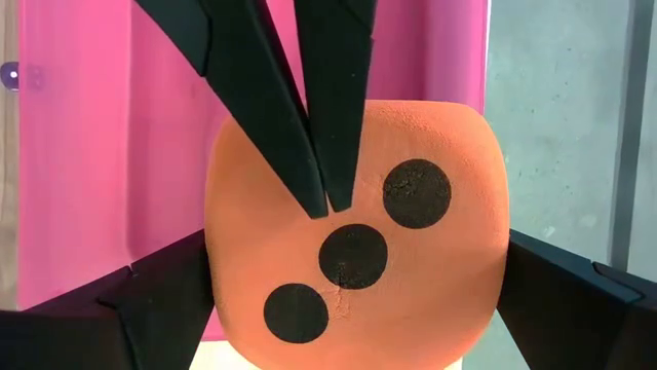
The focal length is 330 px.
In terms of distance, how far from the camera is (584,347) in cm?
6.7

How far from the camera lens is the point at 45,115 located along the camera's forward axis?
187 millimetres

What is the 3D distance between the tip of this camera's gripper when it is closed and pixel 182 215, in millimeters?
131

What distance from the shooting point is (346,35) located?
0.051m

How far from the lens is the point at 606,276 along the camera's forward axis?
0.222 ft

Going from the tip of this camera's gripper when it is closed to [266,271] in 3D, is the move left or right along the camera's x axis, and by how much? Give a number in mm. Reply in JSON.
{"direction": "left", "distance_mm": 26}

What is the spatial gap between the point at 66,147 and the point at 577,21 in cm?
145.3

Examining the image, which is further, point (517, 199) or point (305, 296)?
point (517, 199)

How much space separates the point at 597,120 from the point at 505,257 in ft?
4.567

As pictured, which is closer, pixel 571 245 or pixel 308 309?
pixel 308 309

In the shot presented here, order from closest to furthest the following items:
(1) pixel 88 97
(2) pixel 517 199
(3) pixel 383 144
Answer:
(3) pixel 383 144 → (1) pixel 88 97 → (2) pixel 517 199

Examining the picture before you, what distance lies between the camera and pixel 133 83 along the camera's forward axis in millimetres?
193

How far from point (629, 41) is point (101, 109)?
1573 millimetres

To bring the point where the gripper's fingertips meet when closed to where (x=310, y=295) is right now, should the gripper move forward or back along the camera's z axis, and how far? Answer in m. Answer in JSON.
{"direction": "back", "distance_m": 0.025}

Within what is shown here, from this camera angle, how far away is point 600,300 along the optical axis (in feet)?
0.208

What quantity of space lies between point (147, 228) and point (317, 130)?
0.572 feet

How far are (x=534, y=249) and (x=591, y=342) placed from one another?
22mm

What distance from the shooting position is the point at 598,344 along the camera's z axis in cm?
6.4

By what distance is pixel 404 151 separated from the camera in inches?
3.13

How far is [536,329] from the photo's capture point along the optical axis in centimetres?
8.1

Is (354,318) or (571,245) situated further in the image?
(571,245)

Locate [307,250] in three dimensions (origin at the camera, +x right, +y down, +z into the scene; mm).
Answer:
(-5, 16, 82)

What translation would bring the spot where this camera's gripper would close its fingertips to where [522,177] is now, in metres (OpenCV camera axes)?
(0.632, -0.041, 0.993)

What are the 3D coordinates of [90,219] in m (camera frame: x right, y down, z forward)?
(-0.136, 0.020, 0.192)

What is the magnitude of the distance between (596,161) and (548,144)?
0.200 metres

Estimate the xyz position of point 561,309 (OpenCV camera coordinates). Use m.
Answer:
(0.051, 0.028, 0.073)

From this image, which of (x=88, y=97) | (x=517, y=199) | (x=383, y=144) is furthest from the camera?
(x=517, y=199)
